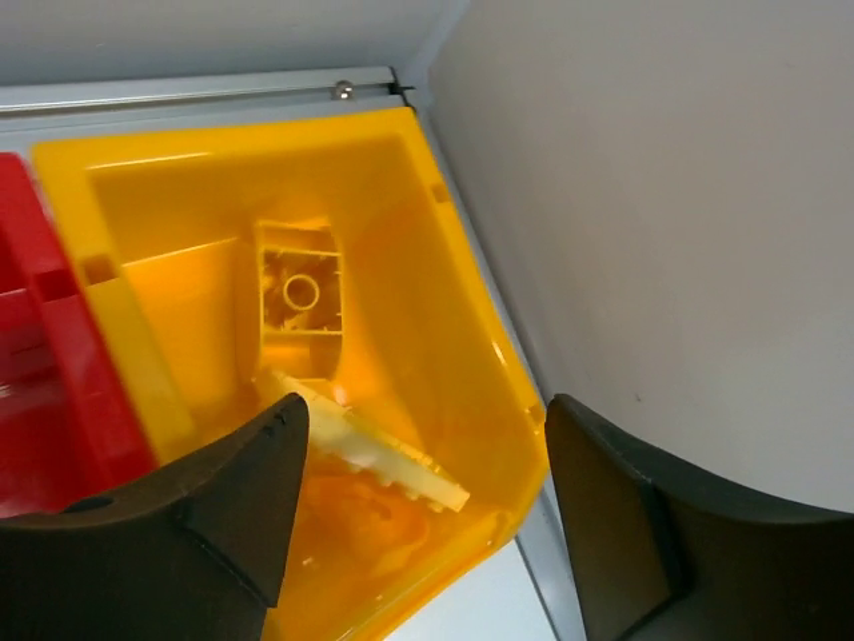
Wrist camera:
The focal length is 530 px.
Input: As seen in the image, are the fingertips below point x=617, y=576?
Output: No.
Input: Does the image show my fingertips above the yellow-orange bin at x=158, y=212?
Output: No.
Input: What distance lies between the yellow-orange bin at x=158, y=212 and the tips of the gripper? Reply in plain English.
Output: I'd put it at 109 mm.
